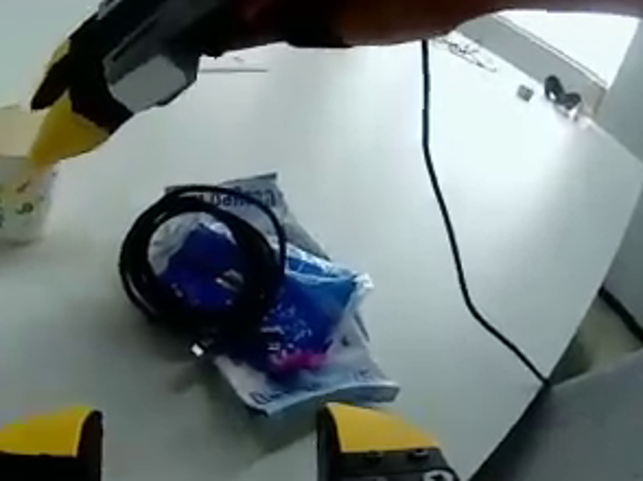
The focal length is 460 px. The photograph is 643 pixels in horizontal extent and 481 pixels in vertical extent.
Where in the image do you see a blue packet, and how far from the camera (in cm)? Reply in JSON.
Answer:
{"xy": [302, 331], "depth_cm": 28.6}

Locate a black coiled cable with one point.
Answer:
(202, 261)

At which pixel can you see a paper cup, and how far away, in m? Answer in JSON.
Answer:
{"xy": [12, 171], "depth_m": 0.228}

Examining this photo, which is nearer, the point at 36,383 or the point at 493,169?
the point at 36,383

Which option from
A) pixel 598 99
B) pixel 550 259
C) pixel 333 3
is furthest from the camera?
pixel 598 99

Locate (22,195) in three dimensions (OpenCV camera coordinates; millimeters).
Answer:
(-186, -27, 245)

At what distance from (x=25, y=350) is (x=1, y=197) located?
102mm

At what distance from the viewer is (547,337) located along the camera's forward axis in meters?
0.42

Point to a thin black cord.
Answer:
(458, 267)

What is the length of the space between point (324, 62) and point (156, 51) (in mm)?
709

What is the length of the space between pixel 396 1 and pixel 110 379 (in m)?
0.24

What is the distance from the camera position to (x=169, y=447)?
218 mm

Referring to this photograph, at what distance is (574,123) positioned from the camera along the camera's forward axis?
1422mm

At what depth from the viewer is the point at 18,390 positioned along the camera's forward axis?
201mm

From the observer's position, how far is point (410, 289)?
39.6 centimetres

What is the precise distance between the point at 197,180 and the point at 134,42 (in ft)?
0.78

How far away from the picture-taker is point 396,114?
2.381ft

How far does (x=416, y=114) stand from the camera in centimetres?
76.7

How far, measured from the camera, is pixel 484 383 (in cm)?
34.2

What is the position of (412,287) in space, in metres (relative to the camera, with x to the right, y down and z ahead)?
(0.081, 0.041, 0.399)

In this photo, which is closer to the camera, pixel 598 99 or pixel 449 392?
pixel 449 392
